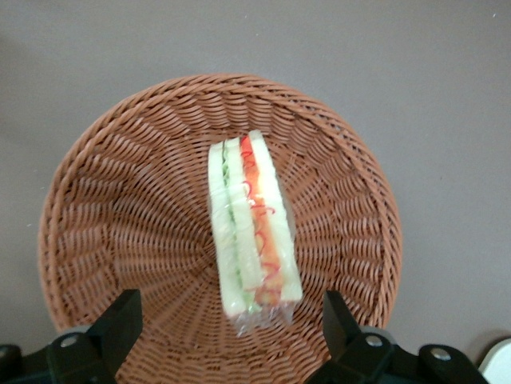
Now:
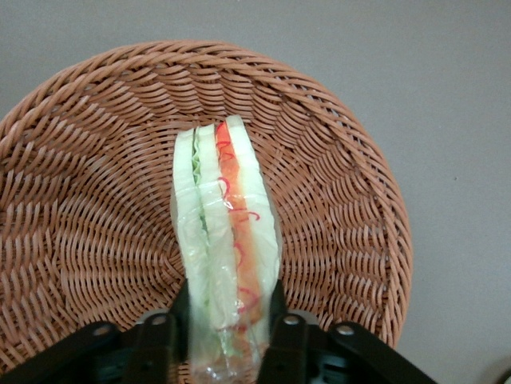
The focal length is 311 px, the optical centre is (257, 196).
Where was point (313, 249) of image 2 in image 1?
[321, 238]
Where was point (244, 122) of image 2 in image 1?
[264, 134]
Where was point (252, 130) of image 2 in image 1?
[270, 141]
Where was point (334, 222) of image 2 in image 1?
[339, 216]
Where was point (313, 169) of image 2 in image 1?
[320, 172]
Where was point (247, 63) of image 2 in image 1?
[268, 90]
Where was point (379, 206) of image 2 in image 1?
[374, 201]
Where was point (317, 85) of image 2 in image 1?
[323, 106]
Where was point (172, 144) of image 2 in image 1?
[205, 153]
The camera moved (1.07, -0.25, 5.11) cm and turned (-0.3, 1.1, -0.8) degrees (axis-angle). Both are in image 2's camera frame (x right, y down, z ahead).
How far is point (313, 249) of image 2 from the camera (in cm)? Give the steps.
Match in image 1: (321, 238)
Lens distortion: small
Without the rotation = (321, 238) rotated by (0.3, -1.1, 0.8) degrees = (314, 237)
Shift in y = 237 - 249 = -12 px
Pixels from centre = 237 - 196 = 41 px
Depth = (focal length × move down - pixels from centre × move ahead) / shift = (311 × (-0.25) - 41 × 5.11) / (-12) = (-77.75 - 209.51) / (-12) = -287.26 / (-12) = 23.9 cm
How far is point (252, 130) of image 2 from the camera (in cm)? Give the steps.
Match in image 1: (270, 141)
Lens distortion: small
Without the rotation = (270, 141) rotated by (0.3, -1.1, 0.8) degrees = (265, 140)
Shift in x = 265 - 252 = 13 px
Pixels from centre = 265 - 257 = 8 px
Depth = (focal length × move right - pixels from centre × move ahead) / shift = (311 × 1.07 - 8 × 5.11) / 13 = (332.77 - 40.88) / 13 = 291.89 / 13 = 22.5 cm
